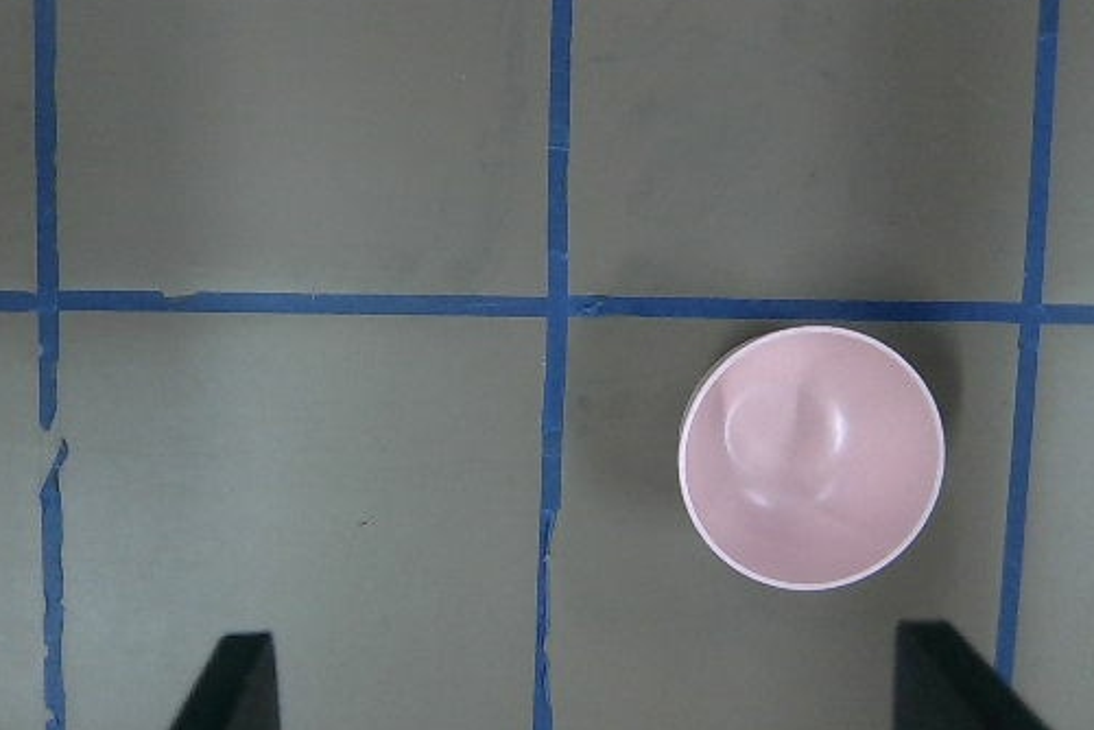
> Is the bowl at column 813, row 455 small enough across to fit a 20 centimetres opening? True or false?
True.
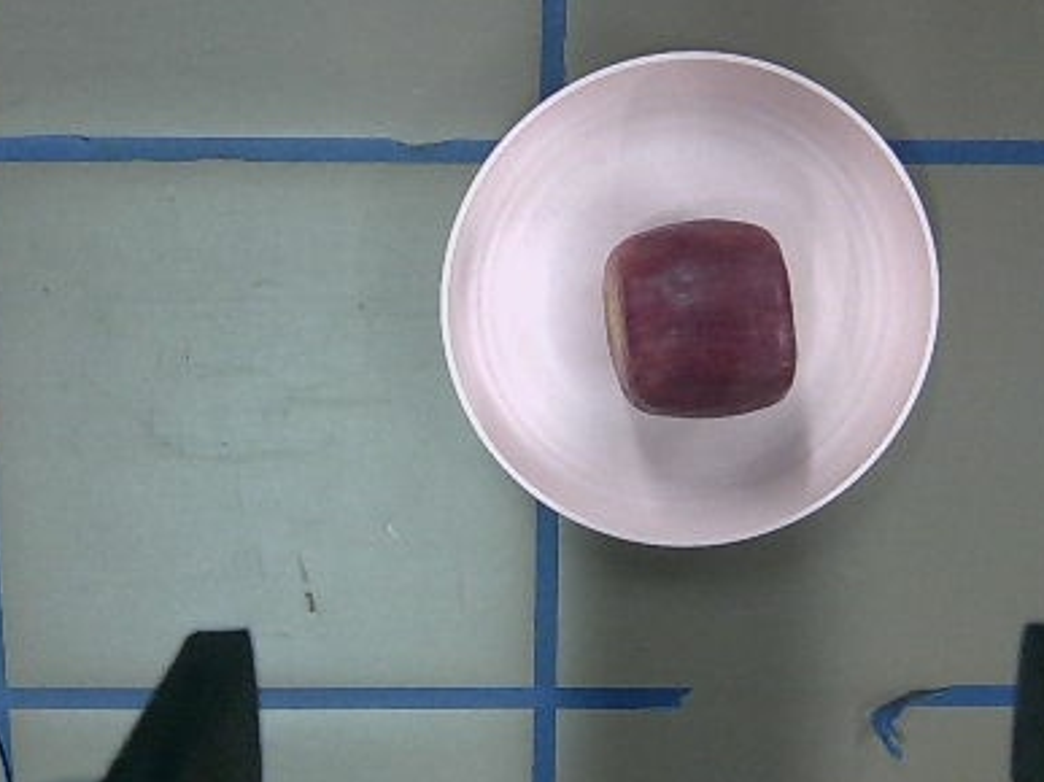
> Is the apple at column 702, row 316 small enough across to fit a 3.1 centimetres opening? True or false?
False.
